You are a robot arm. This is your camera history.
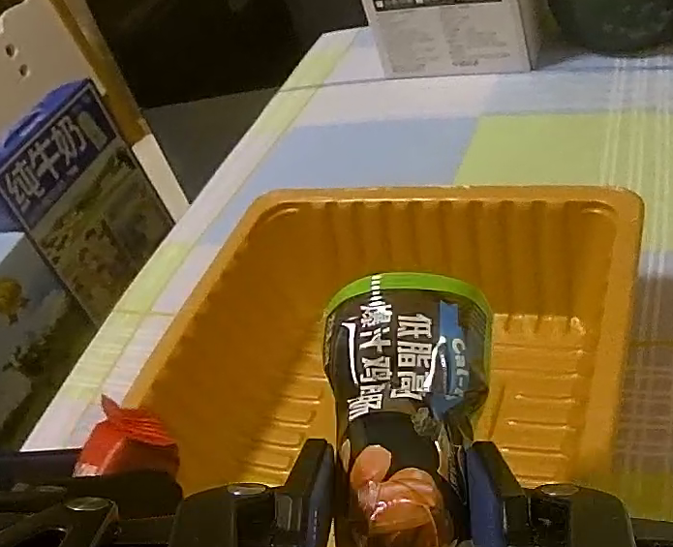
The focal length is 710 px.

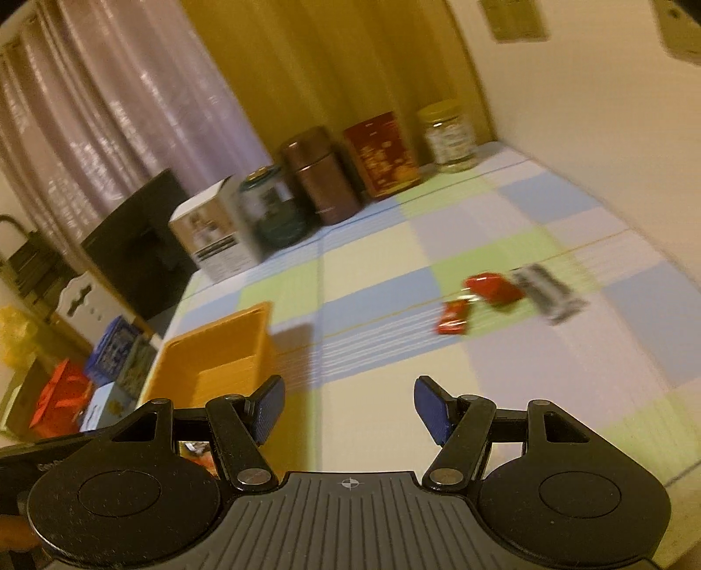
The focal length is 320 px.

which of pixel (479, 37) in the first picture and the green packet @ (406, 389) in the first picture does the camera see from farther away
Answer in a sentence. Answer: For pixel (479, 37) in the first picture versus the green packet @ (406, 389) in the first picture, the deeper object is pixel (479, 37) in the first picture.
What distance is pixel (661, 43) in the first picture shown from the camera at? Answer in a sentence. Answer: The distance from the camera to pixel (661, 43) in the first picture shown is 535 mm.
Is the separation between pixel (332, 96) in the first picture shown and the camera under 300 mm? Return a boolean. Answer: False
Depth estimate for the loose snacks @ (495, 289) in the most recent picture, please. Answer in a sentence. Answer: The distance between the camera and the loose snacks @ (495, 289) in the most recent picture comes out to 319 mm.
